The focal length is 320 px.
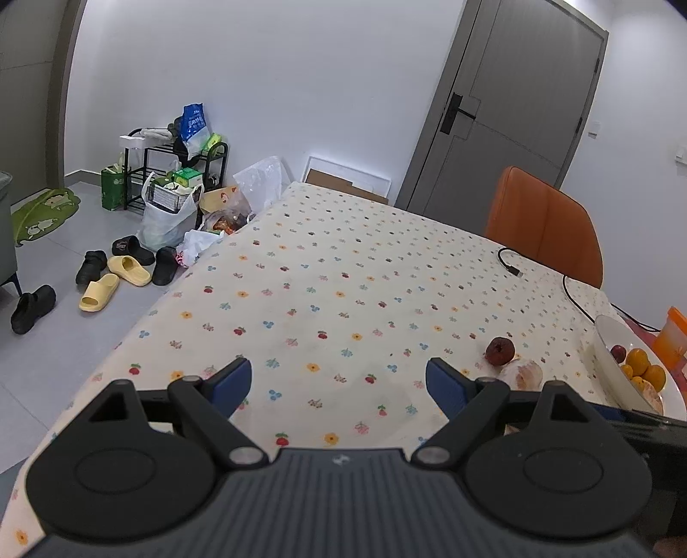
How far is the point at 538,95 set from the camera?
126.8 cm

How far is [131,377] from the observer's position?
5.63 inches

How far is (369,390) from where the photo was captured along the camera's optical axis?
191 millimetres

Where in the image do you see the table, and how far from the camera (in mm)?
[343, 265], 312 mm

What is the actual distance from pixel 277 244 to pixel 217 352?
15.2 centimetres

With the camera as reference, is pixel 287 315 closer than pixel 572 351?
Yes

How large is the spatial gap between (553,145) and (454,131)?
0.62 m

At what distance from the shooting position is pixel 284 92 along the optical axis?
1470 millimetres

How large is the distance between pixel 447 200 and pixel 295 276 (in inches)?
62.97

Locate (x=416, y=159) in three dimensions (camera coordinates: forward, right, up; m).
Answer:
(1.572, 0.401, 0.680)

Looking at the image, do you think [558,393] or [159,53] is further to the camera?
[159,53]

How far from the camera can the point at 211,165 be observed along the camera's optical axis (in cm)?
161.4

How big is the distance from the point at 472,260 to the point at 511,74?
154.1cm

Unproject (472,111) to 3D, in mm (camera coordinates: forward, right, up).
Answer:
(1393, 691, 919)

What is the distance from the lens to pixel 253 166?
1.50 meters

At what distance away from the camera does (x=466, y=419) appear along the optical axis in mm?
73

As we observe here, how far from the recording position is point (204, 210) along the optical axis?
151.8cm

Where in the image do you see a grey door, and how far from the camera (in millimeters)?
(511, 107), 1339 millimeters
